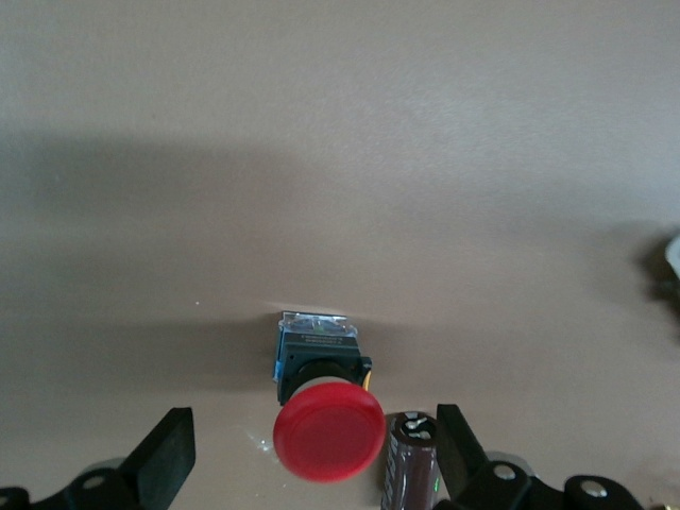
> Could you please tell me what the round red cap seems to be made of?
Hard plastic
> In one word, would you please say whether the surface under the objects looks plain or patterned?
Plain
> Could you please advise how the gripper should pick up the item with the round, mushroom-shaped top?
Grip its sides, without pressing the top
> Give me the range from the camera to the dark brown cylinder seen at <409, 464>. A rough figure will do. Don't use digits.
Twenty-one centimetres.
